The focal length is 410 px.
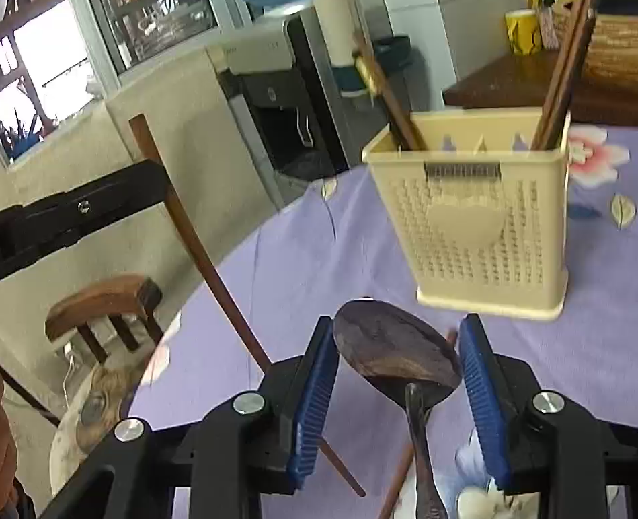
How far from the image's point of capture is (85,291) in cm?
62.3

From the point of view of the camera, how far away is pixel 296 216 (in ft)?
1.86

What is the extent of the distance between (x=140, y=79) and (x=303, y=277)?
2.507 ft

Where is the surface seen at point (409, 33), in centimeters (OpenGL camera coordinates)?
(19.1, 52.0, -83.3)

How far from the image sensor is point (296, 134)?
41.20 inches

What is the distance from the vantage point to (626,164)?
0.38 meters

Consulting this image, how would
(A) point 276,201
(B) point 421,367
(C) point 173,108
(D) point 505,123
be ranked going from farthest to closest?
(A) point 276,201 → (C) point 173,108 → (D) point 505,123 → (B) point 421,367

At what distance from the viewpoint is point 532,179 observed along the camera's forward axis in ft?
0.72

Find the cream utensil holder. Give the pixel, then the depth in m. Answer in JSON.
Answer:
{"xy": [485, 223], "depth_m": 0.265}

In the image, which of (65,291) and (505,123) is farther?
(65,291)

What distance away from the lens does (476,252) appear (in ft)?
0.95

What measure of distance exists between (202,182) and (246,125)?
0.20 meters

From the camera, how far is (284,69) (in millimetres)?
802

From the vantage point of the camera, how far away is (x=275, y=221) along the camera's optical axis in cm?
57.9

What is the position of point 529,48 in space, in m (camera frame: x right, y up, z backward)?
(0.502, 0.519, -0.822)

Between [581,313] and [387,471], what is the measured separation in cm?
19.7

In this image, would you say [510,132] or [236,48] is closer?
[510,132]

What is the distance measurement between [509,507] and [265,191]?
1.09m
